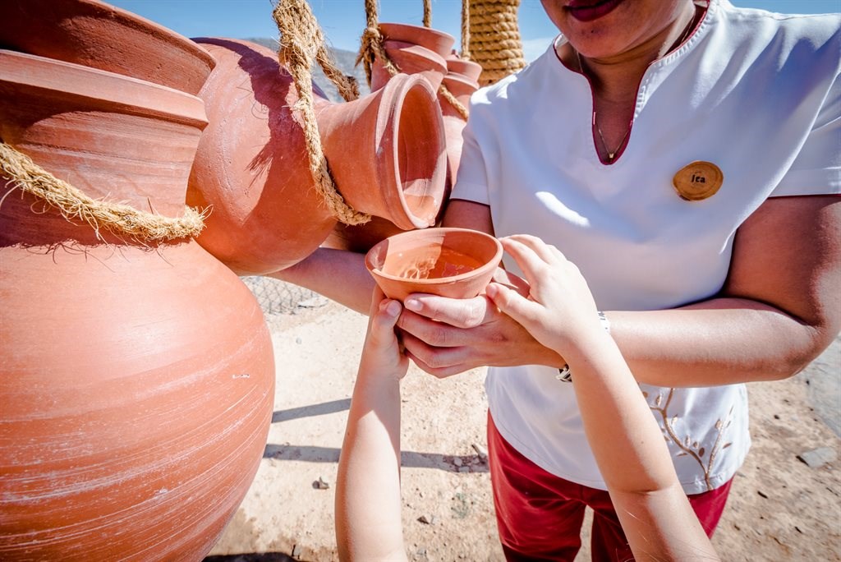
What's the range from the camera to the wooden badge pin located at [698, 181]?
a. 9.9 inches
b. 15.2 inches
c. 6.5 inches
b
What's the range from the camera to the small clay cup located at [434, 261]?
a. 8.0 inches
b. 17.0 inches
b
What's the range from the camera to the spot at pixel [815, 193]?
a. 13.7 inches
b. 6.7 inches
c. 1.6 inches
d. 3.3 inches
a
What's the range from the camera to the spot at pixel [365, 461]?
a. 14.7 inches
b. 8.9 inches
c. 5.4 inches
a
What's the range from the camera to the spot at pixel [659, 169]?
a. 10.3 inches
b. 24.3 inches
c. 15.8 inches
c
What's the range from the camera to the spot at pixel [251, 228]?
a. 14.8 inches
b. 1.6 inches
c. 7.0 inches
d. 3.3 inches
a
